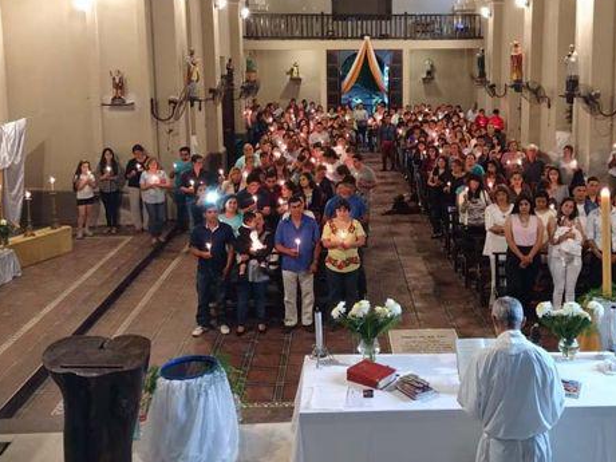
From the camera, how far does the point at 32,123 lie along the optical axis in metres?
17.8

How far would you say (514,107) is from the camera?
26.4 m

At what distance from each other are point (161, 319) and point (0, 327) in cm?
181

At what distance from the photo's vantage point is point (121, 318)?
40.2 feet

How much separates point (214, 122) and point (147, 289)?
10.4 metres

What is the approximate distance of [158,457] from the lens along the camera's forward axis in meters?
7.30

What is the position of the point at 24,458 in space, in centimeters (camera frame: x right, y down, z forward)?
(-208, 168, 764)

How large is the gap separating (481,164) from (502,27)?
1223cm

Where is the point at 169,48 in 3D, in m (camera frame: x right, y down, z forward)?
(-2.42, -3.18, 18.05)

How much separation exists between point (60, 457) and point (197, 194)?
26.8ft

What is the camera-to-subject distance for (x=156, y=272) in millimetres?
14623

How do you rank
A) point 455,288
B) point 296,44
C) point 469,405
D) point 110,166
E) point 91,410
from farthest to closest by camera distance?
point 296,44 > point 110,166 > point 455,288 > point 91,410 > point 469,405

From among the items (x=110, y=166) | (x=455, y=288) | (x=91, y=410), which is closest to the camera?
(x=91, y=410)

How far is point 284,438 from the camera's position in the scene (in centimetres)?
788

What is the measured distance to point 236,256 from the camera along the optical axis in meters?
11.4

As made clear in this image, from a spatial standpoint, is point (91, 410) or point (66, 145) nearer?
point (91, 410)

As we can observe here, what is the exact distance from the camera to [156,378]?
7550 mm

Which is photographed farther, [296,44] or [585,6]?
[296,44]

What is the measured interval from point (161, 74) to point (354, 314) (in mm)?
11757

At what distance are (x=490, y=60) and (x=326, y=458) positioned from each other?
24.4 metres

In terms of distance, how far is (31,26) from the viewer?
17468 mm

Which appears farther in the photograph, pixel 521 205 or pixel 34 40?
pixel 34 40

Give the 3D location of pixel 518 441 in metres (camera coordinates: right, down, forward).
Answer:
(1.16, 1.16, 5.59)
